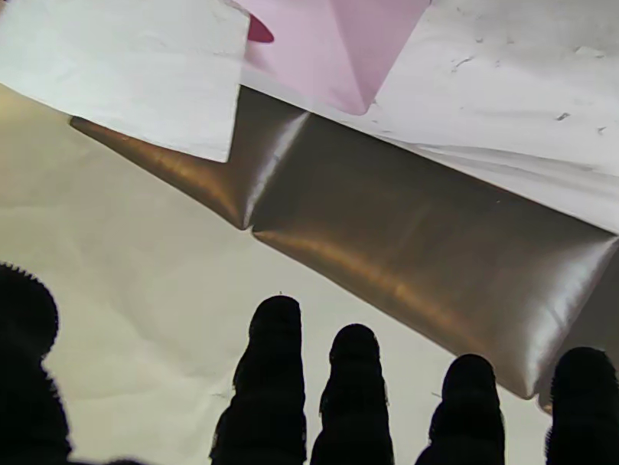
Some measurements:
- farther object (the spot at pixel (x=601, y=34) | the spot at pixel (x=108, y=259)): The spot at pixel (x=108, y=259).
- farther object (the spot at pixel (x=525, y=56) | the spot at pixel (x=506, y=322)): The spot at pixel (x=506, y=322).
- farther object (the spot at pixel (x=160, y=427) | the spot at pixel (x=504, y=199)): The spot at pixel (x=160, y=427).
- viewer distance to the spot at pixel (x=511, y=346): 40.8 centimeters.
